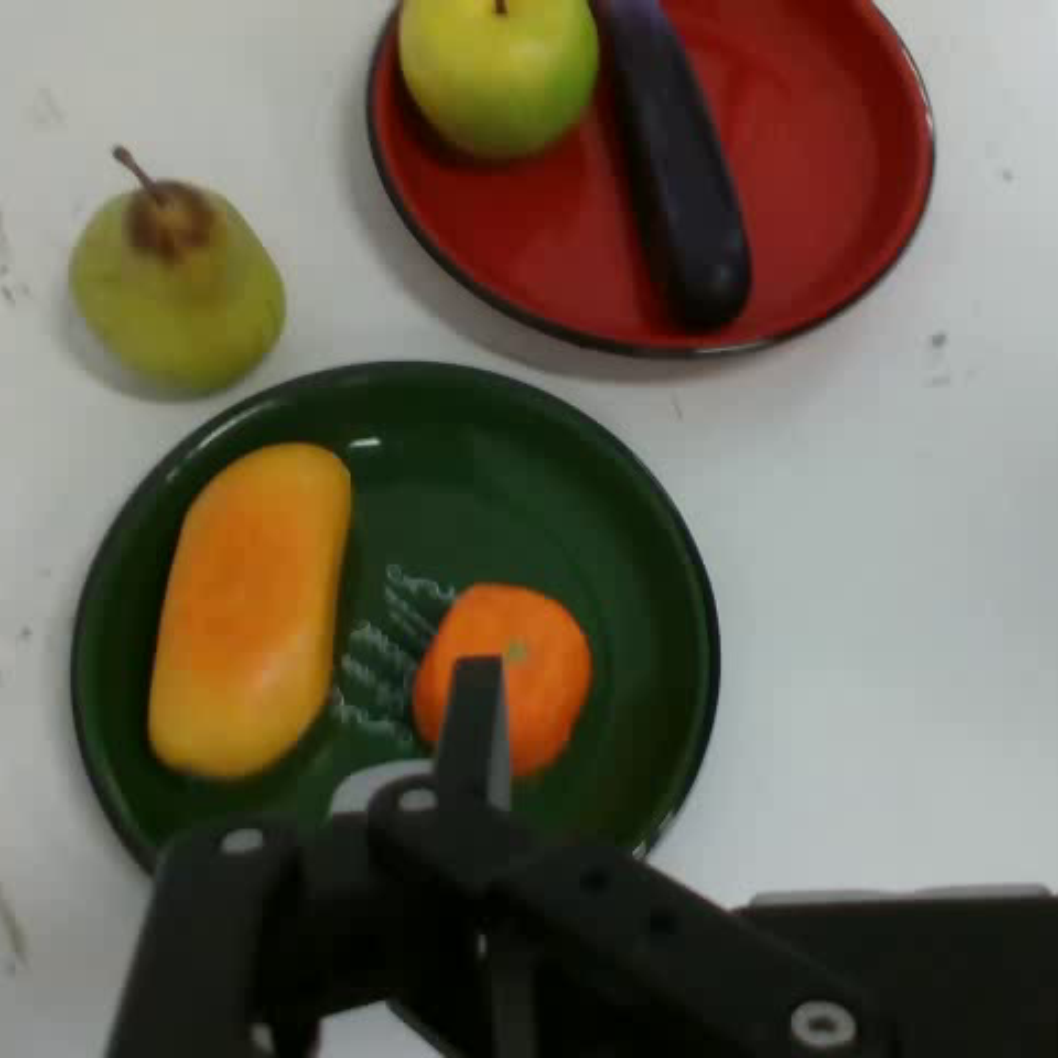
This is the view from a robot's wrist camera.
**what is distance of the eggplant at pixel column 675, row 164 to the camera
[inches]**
21.4 inches

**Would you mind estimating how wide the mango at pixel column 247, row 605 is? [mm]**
56 millimeters

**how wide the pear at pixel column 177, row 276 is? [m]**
0.077 meters

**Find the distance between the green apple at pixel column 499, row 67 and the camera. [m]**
0.532 meters

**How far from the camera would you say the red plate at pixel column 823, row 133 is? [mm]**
604 millimeters

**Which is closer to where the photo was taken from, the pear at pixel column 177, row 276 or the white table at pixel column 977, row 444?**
the pear

